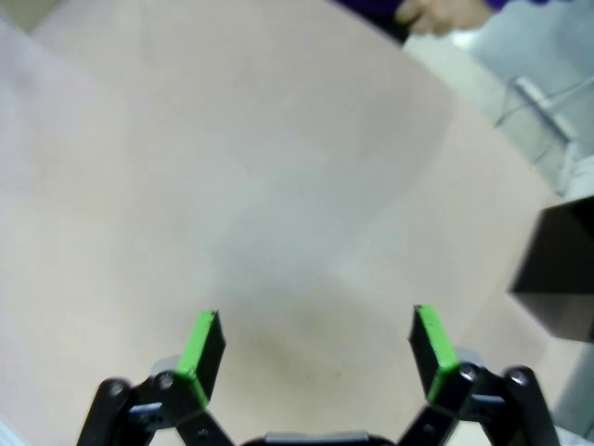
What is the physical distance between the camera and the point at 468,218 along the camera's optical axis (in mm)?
313

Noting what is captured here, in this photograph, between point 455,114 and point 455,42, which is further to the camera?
point 455,42

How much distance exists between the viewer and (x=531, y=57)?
1253 mm

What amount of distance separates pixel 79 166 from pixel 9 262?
129mm

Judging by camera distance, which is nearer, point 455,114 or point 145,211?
point 145,211

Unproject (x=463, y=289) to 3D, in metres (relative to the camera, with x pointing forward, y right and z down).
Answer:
(0.304, 0.165, 0.058)

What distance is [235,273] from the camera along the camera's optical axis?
0.282 metres

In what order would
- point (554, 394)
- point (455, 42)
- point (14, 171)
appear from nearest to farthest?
1. point (14, 171)
2. point (554, 394)
3. point (455, 42)

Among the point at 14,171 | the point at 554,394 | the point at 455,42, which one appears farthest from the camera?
the point at 455,42

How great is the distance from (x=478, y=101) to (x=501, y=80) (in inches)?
10.55

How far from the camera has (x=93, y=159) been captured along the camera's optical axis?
277mm

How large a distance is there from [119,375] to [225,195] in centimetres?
19.4

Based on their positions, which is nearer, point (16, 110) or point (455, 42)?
point (16, 110)

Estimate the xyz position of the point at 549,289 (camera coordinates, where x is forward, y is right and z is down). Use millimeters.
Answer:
(249, 236, 55)

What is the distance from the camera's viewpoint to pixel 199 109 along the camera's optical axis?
29.3cm

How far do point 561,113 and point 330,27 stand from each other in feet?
5.638

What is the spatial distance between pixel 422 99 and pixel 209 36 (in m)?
0.233

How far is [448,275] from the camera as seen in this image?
0.304 m

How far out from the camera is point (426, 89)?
12.73 inches

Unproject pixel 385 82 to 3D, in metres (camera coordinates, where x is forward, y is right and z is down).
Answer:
(0.318, 0.091, -0.153)

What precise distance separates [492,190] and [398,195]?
116 mm

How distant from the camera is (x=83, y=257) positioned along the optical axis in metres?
0.268

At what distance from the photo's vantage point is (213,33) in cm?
30.4
